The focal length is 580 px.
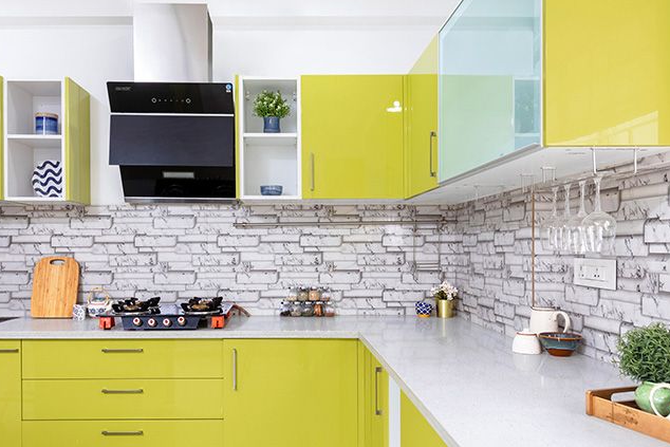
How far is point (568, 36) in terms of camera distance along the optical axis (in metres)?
1.48

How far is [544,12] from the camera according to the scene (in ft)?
4.87

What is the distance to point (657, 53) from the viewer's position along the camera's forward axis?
4.99ft

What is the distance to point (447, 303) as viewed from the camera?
3422 mm

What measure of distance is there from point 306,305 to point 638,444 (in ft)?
7.72

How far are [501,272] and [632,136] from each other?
1433 millimetres

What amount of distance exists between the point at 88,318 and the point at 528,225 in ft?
8.08

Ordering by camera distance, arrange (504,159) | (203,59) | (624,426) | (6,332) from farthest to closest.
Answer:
(203,59)
(6,332)
(504,159)
(624,426)

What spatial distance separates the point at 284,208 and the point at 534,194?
5.01ft

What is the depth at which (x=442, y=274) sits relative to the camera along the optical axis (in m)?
3.59

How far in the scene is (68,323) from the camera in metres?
3.08

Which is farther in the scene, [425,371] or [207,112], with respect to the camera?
[207,112]

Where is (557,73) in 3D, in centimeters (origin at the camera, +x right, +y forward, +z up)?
(54, 148, 36)

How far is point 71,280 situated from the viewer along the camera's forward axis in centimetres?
335

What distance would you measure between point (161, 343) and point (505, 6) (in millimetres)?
2112

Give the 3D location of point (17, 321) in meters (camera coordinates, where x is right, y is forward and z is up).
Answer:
(-1.81, 3.15, -0.56)

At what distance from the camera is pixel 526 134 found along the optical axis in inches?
61.8

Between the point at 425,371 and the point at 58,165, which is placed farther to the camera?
the point at 58,165

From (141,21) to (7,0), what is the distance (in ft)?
2.74

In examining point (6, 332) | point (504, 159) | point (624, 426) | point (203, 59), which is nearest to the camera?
point (624, 426)

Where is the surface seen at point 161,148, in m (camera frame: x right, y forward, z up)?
(-0.95, 3.12, 0.41)

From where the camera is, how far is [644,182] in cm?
182

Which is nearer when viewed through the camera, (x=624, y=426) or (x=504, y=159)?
(x=624, y=426)
